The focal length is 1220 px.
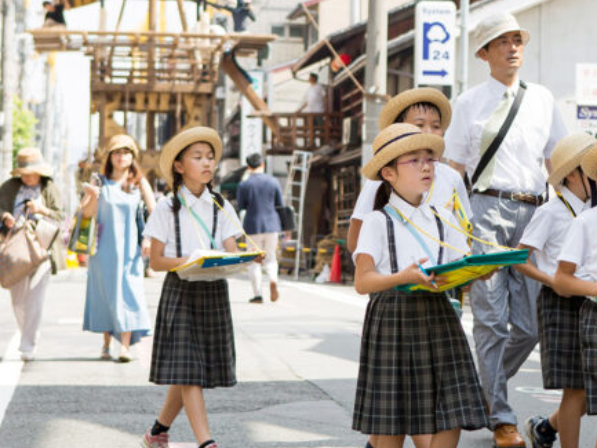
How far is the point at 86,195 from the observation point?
9867 millimetres

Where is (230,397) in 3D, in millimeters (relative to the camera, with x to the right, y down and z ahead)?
(-455, 1171, 8249)

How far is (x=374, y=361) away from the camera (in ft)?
15.3

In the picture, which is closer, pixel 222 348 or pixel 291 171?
pixel 222 348

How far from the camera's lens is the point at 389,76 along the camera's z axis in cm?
2979

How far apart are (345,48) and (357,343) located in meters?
20.5

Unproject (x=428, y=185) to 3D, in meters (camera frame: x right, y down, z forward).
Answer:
(0.50, -0.15, 4.73)

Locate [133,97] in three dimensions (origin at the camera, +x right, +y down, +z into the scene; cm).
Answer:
(-328, -252, 2421)

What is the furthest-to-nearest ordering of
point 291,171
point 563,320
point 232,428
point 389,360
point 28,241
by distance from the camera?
point 291,171, point 28,241, point 232,428, point 563,320, point 389,360

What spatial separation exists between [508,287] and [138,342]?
5.44m

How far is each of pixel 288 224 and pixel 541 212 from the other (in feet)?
38.3

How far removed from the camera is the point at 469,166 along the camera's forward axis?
6.50 m

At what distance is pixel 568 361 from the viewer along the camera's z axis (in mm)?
5494

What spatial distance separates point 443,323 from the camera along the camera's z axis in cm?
469

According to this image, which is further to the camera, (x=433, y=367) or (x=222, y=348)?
(x=222, y=348)

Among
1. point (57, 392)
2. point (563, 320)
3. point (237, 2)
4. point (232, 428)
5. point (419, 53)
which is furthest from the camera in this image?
point (237, 2)

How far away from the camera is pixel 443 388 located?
15.1 feet

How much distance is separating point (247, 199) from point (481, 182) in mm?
10390

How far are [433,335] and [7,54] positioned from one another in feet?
78.2

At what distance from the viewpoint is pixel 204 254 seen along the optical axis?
561cm

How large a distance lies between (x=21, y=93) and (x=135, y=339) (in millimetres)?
25438

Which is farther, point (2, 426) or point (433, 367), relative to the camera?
point (2, 426)

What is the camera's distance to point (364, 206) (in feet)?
16.1
